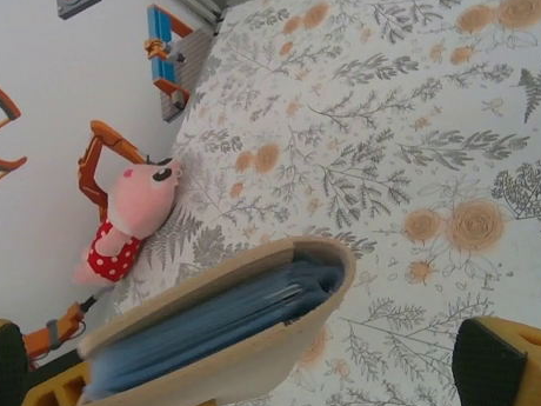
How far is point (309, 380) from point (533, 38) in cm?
33.9

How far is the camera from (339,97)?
1.675 ft

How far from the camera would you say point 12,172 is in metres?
0.647

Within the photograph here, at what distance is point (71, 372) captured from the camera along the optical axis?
17.1cm

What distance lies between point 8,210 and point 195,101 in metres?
0.324

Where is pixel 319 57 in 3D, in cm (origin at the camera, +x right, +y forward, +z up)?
(5.9, 56.0, 17.8)

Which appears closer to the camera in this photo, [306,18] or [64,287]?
[306,18]

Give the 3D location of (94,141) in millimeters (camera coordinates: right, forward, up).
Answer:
(-284, 726, 99)

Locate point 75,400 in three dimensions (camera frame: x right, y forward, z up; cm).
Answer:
(-7.2, 17.1, -7.3)

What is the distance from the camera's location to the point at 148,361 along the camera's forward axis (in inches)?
4.20

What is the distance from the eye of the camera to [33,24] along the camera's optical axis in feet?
2.114

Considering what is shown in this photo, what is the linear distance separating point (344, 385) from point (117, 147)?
0.539m

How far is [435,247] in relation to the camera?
376mm

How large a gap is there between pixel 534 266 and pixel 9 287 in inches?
25.88

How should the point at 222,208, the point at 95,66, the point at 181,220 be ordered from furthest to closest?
the point at 95,66 → the point at 181,220 → the point at 222,208

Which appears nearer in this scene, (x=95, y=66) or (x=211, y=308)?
(x=211, y=308)

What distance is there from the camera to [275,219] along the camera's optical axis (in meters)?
0.511

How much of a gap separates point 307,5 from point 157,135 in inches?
13.65

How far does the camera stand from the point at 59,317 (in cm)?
71.5

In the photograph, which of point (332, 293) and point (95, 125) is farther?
point (95, 125)

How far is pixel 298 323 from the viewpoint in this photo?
0.109 m

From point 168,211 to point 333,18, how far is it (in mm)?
335

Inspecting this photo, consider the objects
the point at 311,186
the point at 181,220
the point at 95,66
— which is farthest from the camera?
the point at 95,66
